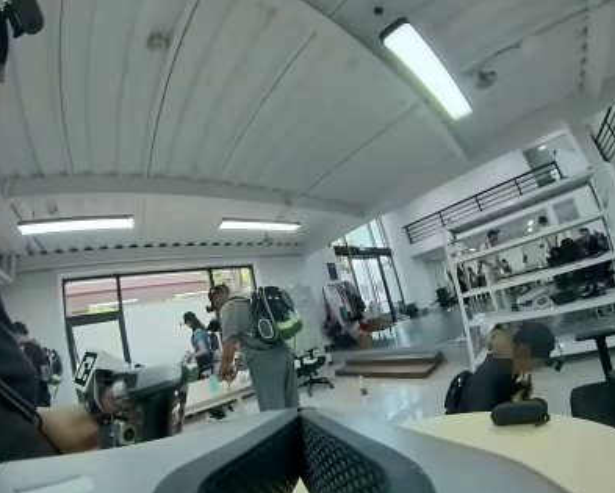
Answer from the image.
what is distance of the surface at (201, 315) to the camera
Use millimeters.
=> Roughly 4057 millimeters.
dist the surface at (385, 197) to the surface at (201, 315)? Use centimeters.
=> About 394.0 centimeters apart.
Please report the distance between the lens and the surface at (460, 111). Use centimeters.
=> Close to 178.5 centimeters.
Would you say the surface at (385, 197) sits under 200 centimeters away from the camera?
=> No.
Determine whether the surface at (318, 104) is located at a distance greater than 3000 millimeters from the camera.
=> No.
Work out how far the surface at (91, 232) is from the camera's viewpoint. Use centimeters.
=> Its depth is about 264.7 centimeters.
